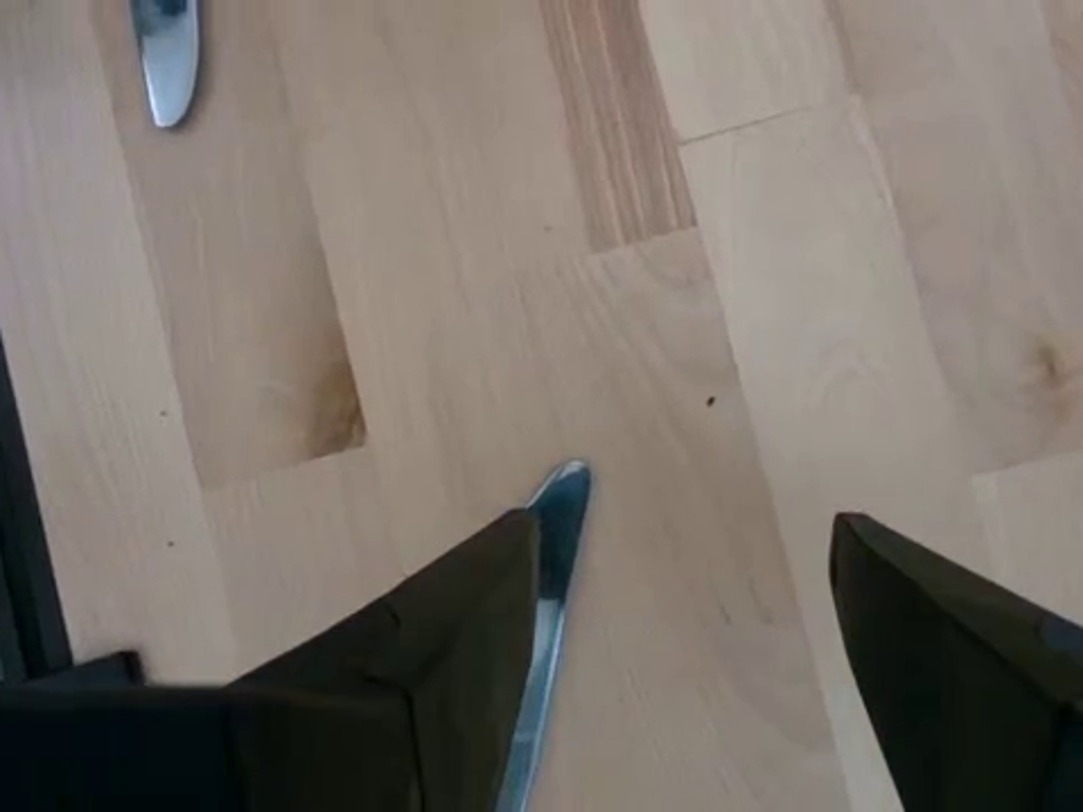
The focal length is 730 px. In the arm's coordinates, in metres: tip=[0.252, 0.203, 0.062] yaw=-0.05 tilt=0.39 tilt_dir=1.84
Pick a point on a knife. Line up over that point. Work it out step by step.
Knife: pixel (172, 41)
Where the gripper would land: (698, 489)
Gap right in the picture ≈ -0.136 m
Gap up in the picture ≈ 0.114 m
Picture right, in the arm's axes = (cos(yaw), sin(yaw)) = (cos(-0.05), sin(-0.05)) = (0.999, -0.050)
Picture up, in the arm's axes = (-sin(yaw), cos(yaw)) = (0.050, 0.999)
Move = gap right · picture right + gap up · picture up = -0.136 · (0.999, -0.050) + 0.114 · (0.050, 0.999) = (-0.130, 0.121) m
Target = tip + move = (0.252, 0.203) + (-0.130, 0.121) = (0.122, 0.324) m
Distance to move = √((-0.130)² + 0.121²) = 0.178 m
Already lined up (within 0.02 m)? 0.178 ≥ 0.02, so no
